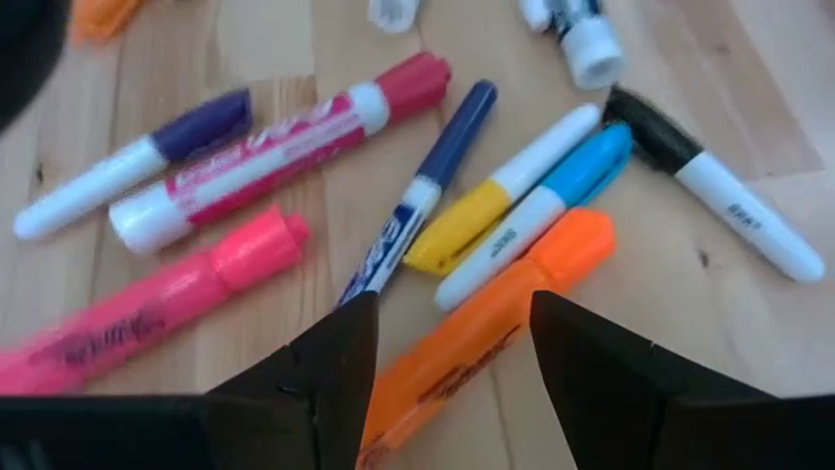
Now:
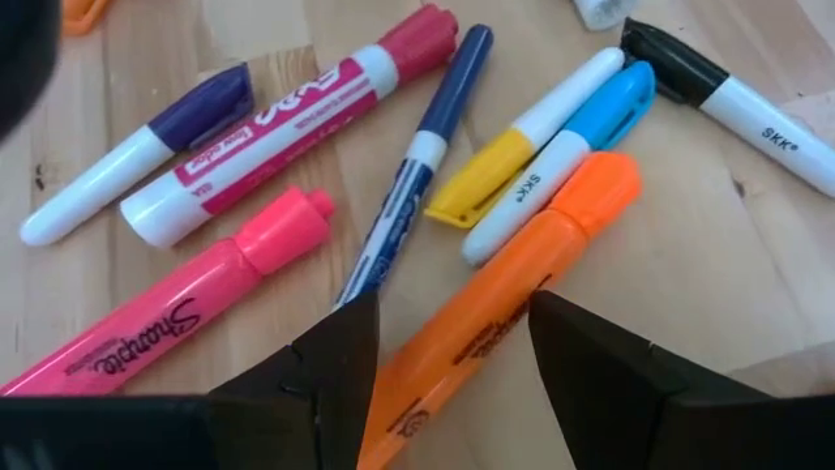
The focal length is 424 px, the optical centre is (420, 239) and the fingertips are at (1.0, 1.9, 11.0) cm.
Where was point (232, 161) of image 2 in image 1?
[220, 179]
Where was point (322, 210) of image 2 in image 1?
[298, 235]
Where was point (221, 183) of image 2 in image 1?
[206, 198]
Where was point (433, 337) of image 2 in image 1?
[405, 374]
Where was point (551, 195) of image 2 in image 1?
[527, 246]
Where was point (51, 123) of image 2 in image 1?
[60, 121]
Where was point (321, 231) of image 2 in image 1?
[293, 255]
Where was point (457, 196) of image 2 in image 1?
[435, 243]
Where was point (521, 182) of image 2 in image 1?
[497, 233]
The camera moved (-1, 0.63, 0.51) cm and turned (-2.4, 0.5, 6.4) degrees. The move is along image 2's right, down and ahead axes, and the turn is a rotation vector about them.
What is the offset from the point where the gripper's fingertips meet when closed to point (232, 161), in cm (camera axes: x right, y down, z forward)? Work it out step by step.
Match in image 1: (220, 179)
Lens distortion: small
With the camera's turn undone = (220, 179) rotated by (2.4, -0.5, -6.4) degrees = (208, 184)
Disparity in x = 208 - 232 = -24 px
Pixels from centre = 208 - 420 = -212 px
Depth = (focal length * move right - pixels from centre * move ahead) / disparity = (424 * (-1) - (-212) * 0.51) / (-24) = (-424 - (-108.12)) / (-24) = -315.88 / (-24) = 13.2 cm
Right of the camera = (x - centre x) * depth / focal length = (232 - 420) * 13.2 / 424 = -5.9 cm
Down from the camera = (y - centre y) * depth / focal length = (161 - 239) * 13.2 / 424 = -2.4 cm
Offset = (right, down, depth) - fingertips = (-5.9, -2.4, 13.2) - (1.0, 1.9, 11.0) = (-6.9, -4.3, 2.2) cm
Between the fingers? no
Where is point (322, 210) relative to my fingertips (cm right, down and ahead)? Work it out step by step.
Match in image 1: (298, 235)
Lens distortion: small
With the camera's turn undone = (298, 235) rotated by (2.4, -0.5, -6.4) degrees = (293, 231)
Disparity in x = 293 - 322 = -29 px
Pixels from centre = 293 - 420 = -127 px
Depth = (focal length * move right - pixels from centre * move ahead) / disparity = (424 * (-1) - (-127) * 0.51) / (-29) = (-424 - (-64.77)) / (-29) = -359.23 / (-29) = 12.4 cm
Right of the camera = (x - centre x) * depth / focal length = (322 - 420) * 12.4 / 424 = -2.9 cm
Down from the camera = (y - centre y) * depth / focal length = (210 - 239) * 12.4 / 424 = -0.8 cm
Offset = (right, down, depth) - fingertips = (-2.9, -0.8, 12.4) - (1.0, 1.9, 11.0) = (-3.9, -2.7, 1.4) cm
Between the fingers? no
